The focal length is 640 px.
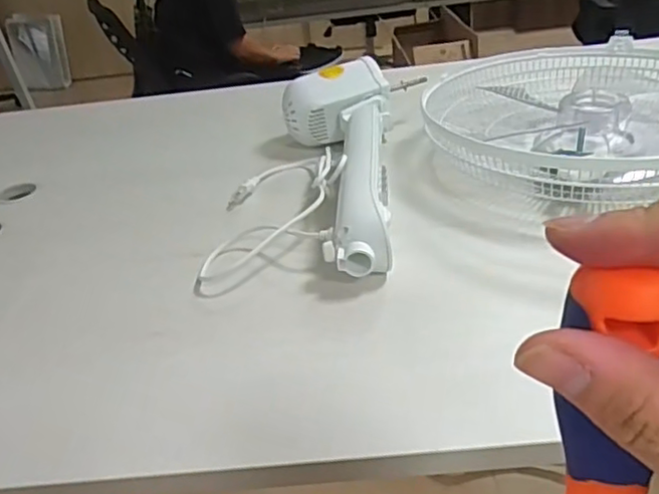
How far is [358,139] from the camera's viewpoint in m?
0.810

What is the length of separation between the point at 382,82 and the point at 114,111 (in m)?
0.612

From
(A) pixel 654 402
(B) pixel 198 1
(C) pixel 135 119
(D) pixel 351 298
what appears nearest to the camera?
(A) pixel 654 402

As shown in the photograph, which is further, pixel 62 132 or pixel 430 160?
pixel 62 132

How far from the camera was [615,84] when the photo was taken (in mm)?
1011

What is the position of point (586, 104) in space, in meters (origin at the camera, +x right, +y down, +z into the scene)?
(0.339, -0.188, 0.852)

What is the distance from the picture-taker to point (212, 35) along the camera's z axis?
2112 millimetres

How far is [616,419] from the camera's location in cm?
14.5

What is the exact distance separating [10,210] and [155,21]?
139.2cm

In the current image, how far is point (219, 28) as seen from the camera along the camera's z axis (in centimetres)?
211.0

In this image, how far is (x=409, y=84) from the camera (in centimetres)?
101.3

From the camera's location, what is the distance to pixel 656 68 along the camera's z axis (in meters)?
0.984

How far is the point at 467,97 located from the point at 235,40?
1.404 meters

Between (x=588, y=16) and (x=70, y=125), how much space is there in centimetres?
188.2

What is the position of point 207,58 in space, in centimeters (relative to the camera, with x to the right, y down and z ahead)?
(-40.4, -62.3, 213.1)

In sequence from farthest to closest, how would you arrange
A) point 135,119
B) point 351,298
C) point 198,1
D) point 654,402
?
point 198,1 > point 135,119 > point 351,298 > point 654,402

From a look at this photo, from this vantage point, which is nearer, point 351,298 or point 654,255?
point 654,255

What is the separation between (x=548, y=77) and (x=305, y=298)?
600 mm

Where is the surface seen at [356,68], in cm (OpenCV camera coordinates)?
(4.0, -26.7, 96.3)

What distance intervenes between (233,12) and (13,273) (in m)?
1.587

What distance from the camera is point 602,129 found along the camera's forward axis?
83.9cm

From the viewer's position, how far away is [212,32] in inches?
83.10
